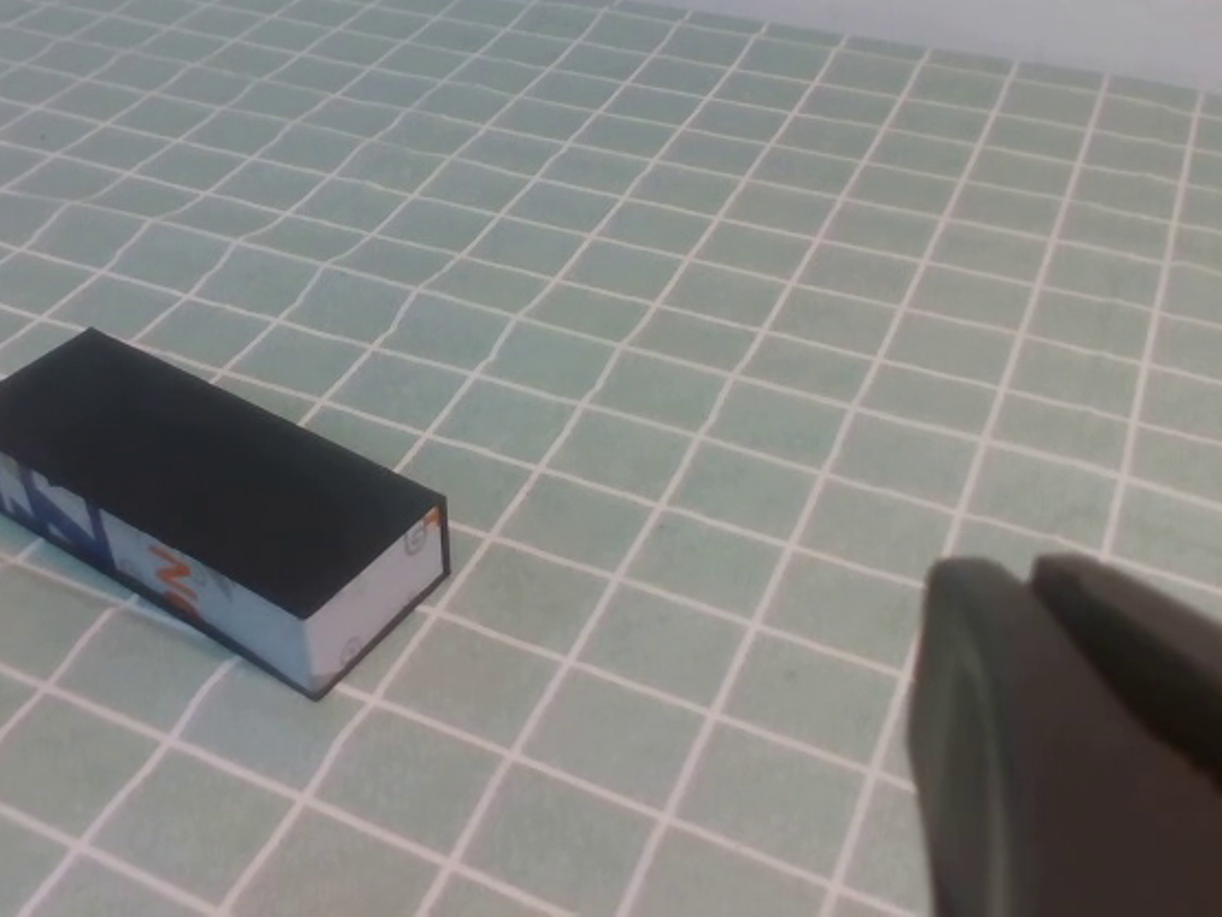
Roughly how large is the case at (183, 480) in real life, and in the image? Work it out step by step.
True span ≈ 17.3 cm
Opposite edges: (10, 377), (407, 615)
Apparent span = √((407 − 10)² + (615 − 377)²) = 463 px
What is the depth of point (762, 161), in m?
0.71
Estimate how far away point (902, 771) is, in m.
0.41
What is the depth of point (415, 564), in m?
0.45
